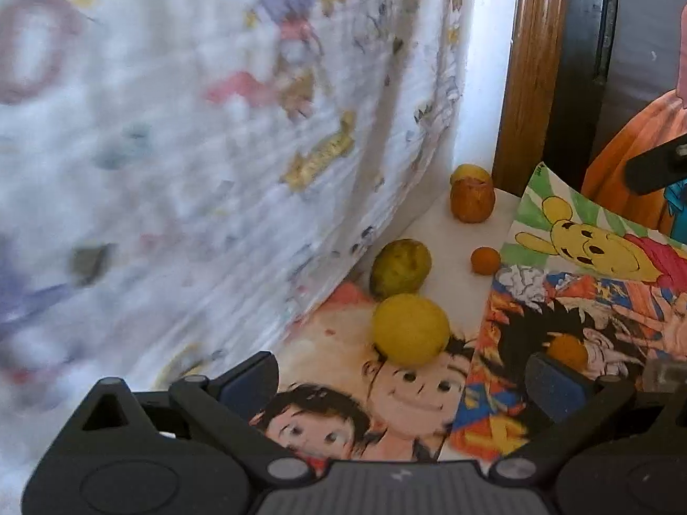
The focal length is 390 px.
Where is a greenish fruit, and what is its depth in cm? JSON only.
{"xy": [400, 267], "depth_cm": 35.4}
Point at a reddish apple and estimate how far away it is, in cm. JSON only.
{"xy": [471, 200], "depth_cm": 51.1}
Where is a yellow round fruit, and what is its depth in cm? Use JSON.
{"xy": [412, 330], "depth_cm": 28.1}
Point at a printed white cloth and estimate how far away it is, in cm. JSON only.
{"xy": [215, 107], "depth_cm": 13.5}
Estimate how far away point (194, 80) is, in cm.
12.0
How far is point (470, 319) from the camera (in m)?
0.360
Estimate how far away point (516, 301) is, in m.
0.391
